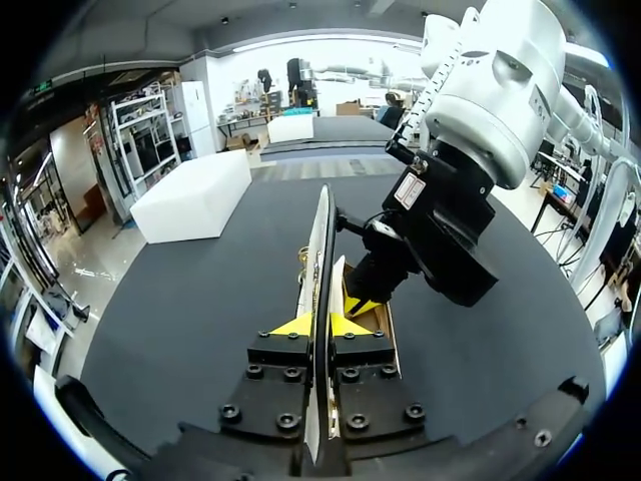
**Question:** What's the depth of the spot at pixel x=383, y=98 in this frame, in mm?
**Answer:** Depth: 4327 mm.

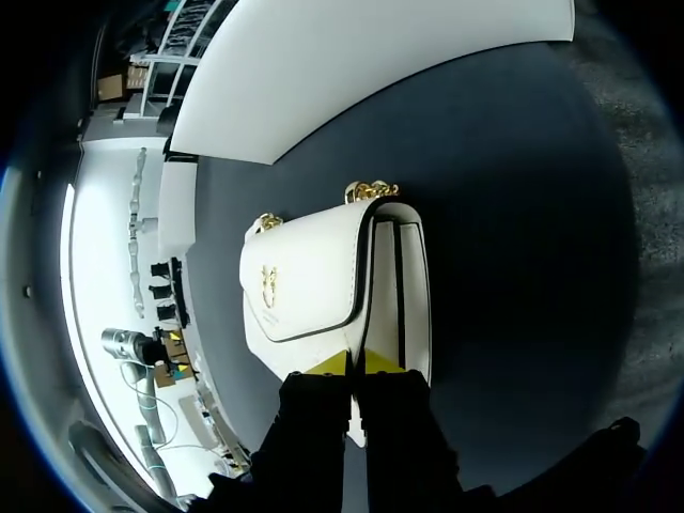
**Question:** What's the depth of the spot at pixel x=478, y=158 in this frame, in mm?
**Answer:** Depth: 121 mm.

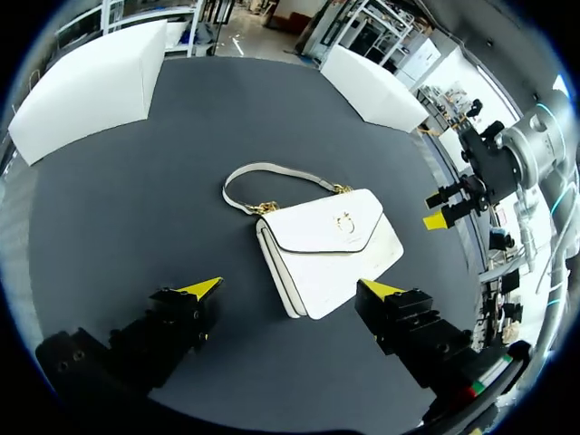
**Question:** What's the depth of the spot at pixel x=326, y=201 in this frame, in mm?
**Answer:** Depth: 269 mm.

